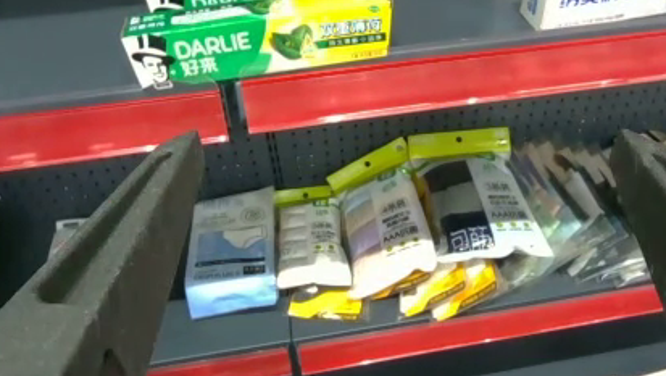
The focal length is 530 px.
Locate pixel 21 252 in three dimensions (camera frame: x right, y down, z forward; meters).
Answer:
(-0.467, 0.096, 0.829)

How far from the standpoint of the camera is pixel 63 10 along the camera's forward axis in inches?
19.60

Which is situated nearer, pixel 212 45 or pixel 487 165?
pixel 212 45

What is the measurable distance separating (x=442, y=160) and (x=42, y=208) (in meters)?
0.62

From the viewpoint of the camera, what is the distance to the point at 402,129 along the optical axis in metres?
0.83

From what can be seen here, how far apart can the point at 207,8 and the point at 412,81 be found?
0.515 ft

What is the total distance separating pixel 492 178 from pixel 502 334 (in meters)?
0.21

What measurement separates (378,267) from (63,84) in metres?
0.43

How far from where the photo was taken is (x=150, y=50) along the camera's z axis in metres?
0.37

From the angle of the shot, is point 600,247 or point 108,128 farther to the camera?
point 600,247

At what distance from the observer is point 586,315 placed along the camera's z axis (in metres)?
0.70

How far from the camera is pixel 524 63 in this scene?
1.313ft

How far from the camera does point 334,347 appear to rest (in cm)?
69.8

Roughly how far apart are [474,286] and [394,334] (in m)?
0.12

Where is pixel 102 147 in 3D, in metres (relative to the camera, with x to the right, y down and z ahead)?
(-0.169, -0.030, 0.399)

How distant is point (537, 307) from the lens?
682 mm

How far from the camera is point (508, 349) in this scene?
3.341ft

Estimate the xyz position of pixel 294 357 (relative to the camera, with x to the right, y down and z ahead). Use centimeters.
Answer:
(-5.1, 22.0, 70.9)

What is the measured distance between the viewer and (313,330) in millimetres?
710

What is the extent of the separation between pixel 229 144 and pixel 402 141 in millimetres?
259
